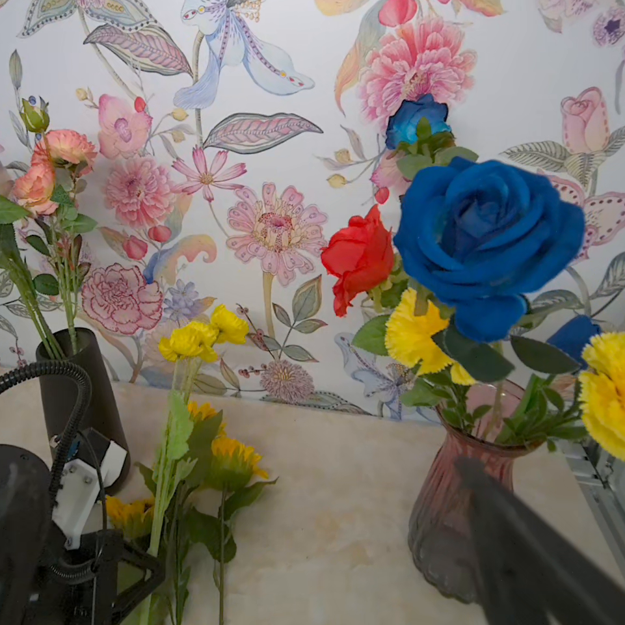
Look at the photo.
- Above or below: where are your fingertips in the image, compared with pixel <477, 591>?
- Above
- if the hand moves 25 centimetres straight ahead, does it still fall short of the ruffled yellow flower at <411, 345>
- No
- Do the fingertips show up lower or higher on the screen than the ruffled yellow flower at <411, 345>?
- Lower
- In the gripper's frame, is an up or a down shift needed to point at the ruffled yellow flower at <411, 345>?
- Down
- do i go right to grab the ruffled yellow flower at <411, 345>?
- Yes
